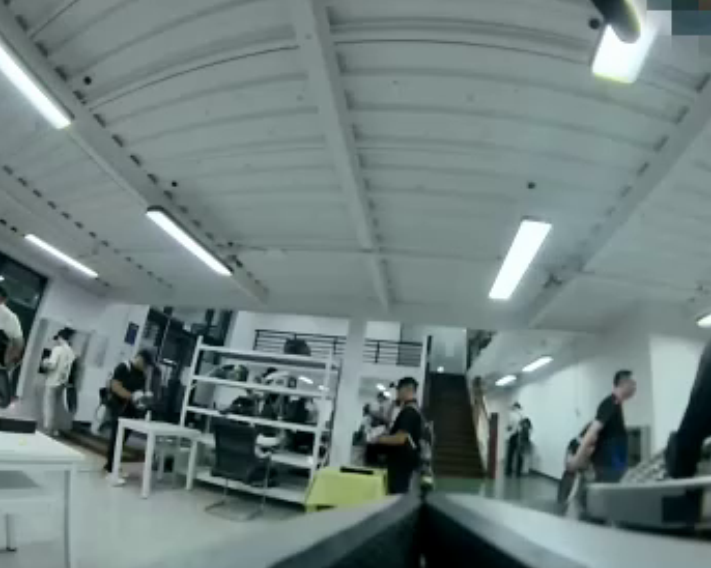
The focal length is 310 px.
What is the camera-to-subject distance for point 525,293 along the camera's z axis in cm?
348.8

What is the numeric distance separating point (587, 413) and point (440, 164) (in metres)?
3.982

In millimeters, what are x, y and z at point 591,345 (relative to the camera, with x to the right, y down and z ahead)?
(3436, 797, 3685)

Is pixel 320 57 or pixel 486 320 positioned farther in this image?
pixel 486 320

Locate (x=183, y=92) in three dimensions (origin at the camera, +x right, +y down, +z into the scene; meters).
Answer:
(-1.161, -1.293, 1.899)

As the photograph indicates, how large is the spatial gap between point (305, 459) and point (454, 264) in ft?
9.731

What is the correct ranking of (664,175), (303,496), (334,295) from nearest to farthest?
1. (664,175)
2. (303,496)
3. (334,295)

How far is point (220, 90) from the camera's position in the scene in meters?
1.878

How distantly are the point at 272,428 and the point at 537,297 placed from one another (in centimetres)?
387.4

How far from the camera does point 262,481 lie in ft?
10.237

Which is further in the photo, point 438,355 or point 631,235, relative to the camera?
point 438,355

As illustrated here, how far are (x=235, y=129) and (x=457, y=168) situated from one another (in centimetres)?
160.0

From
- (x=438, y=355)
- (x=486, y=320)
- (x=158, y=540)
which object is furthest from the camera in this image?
(x=438, y=355)

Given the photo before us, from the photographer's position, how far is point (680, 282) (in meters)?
2.340

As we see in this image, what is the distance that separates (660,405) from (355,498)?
3484 millimetres

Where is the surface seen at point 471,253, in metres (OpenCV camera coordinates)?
(1.171, -0.332, 3.053)

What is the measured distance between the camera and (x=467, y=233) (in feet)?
9.105

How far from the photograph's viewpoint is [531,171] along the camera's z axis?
77.68 inches

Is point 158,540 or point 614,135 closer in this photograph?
point 614,135

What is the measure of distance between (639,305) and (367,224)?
3.426 metres

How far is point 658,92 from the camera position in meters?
1.138

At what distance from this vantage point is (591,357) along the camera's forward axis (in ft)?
11.877

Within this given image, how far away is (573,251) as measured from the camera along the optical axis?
8.519 feet
